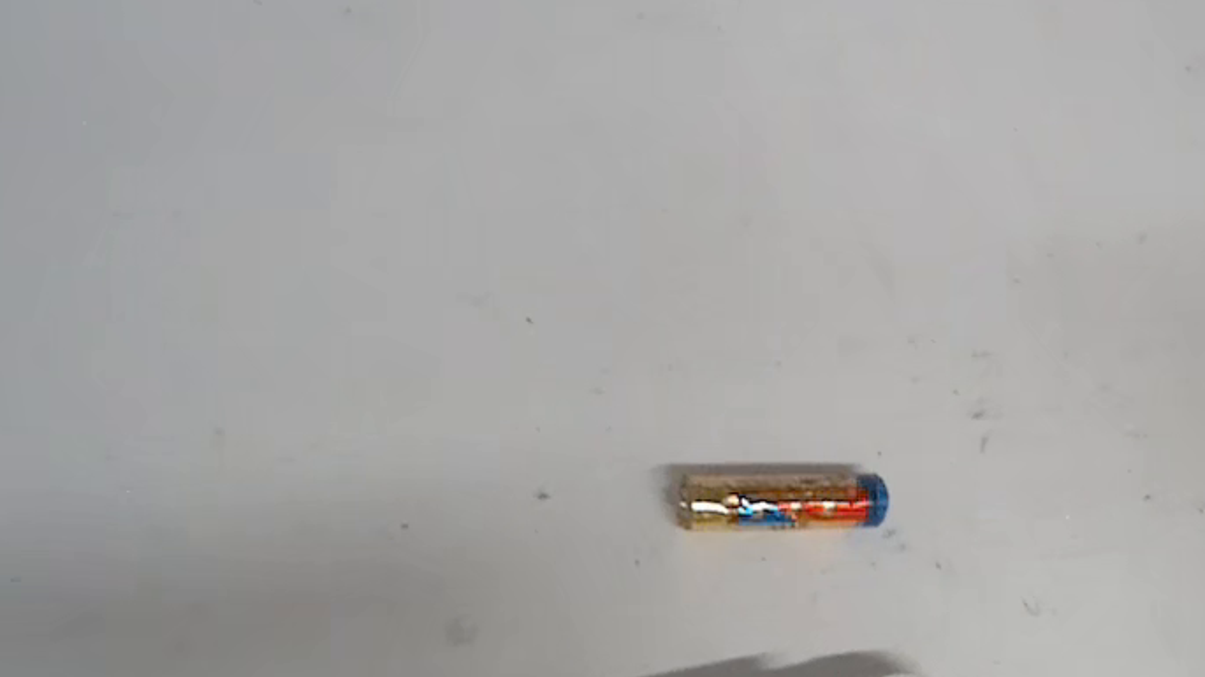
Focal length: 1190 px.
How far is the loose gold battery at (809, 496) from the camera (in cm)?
24.6
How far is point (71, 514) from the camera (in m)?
0.195
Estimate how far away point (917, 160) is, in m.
0.292
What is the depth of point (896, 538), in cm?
24.9
